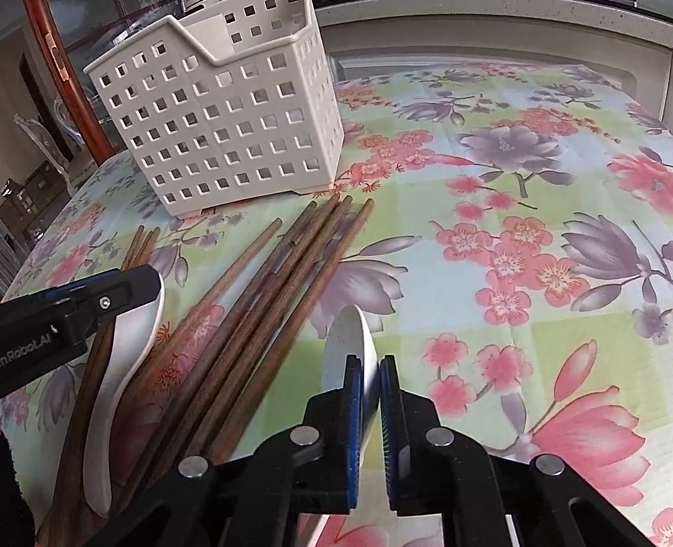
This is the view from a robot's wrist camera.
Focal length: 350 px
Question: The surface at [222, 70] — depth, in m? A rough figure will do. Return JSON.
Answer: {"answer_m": 0.17}

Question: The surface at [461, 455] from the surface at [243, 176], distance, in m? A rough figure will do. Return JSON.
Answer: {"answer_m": 0.22}

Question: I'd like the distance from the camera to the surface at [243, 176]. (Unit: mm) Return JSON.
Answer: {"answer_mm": 236}

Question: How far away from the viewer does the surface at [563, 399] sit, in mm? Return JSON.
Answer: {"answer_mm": 109}

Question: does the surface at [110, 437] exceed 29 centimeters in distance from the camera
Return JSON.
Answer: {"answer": false}

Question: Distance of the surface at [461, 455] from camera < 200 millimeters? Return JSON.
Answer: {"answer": true}

